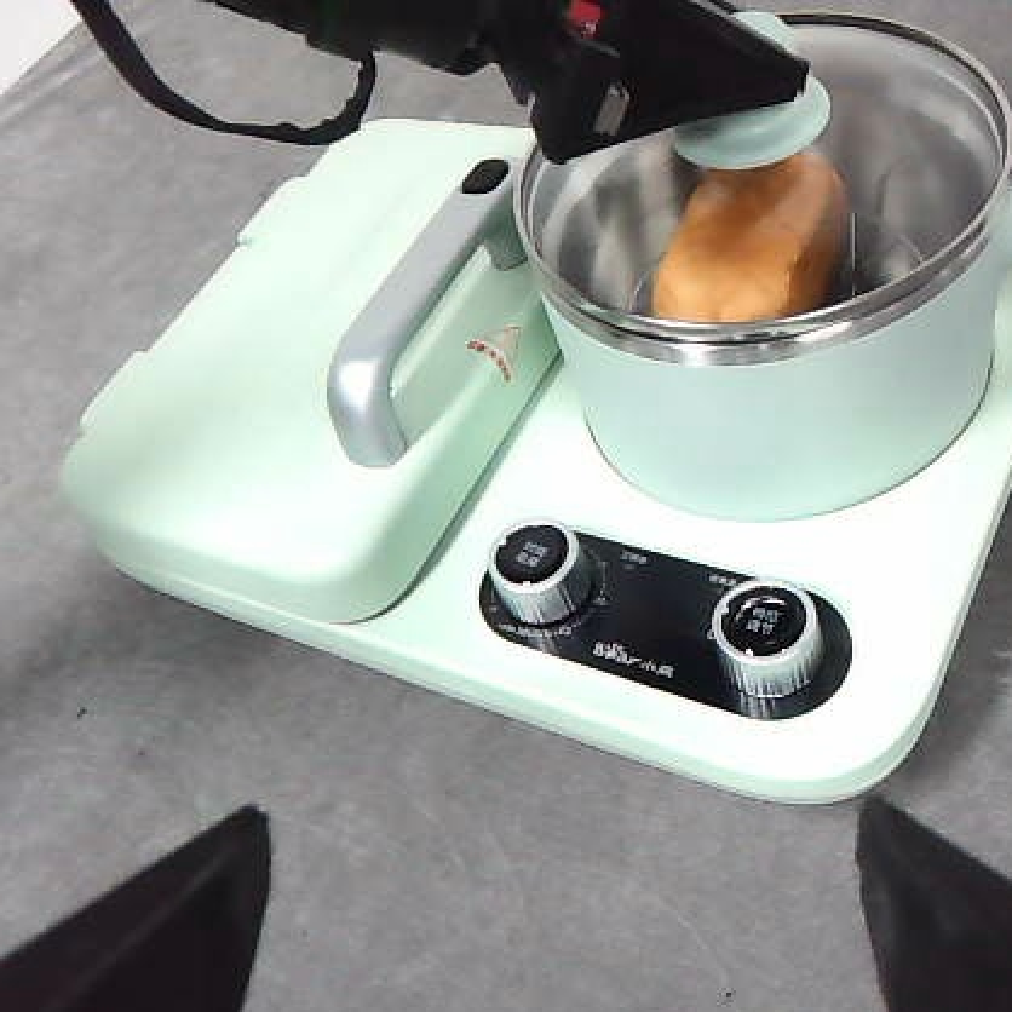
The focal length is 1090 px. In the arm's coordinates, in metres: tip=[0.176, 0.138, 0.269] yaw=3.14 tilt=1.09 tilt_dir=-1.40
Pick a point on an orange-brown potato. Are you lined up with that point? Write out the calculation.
Orange-brown potato: at (749, 243)
Where the gripper would land if lowered vertically: below the picture
Error right in the picture ~ 0.029 m
Error up in the picture ~ 0.254 m
Picture right, in the arm's axes = (cos(yaw), sin(yaw)) = (cos(3.14), sin(3.14)) = (-1.000, 0.002)
Picture up, in the arm's axes = (-sin(yaw), cos(yaw)) = (-0.002, -1.000)
Move = error right * picture right + error up * picture up = 0.029 * (-1.000, 0.002) + 0.254 * (-0.002, -1.000) = (-0.030, -0.254) m
Target = tip + move = (0.176, 0.138) + (-0.030, -0.254) = (0.146, -0.116) m
Length of the move = sqrt((-0.030)**2 + (-0.254)**2) = 0.256 m
Lined up (within 0.02 m)? 0.256 >= 0.02, so no
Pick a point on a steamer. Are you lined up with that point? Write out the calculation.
Steamer: at (785, 412)
Where the gripper would land if lowered vertically: below the picture
Error right in the picture ~ 0.030 m
Error up in the picture ~ 0.203 m
Picture right, in the arm's axes = (cos(yaw), sin(yaw)) = (cos(3.14), sin(3.14)) = (-1.000, 0.002)
Picture up, in the arm's axes = (-sin(yaw), cos(yaw)) = (-0.002, -1.000)
Move = error right * picture right + error up * picture up = 0.030 * (-1.000, 0.002) + 0.203 * (-0.002, -1.000) = (-0.030, -0.203) m
Target = tip + move = (0.176, 0.138) + (-0.030, -0.203) = (0.146, -0.065) m
Length of the move = sqrt((-0.030)**2 + (-0.203)**2) = 0.205 m
Lined up (within 0.02 m)? 0.205 >= 0.02, so no
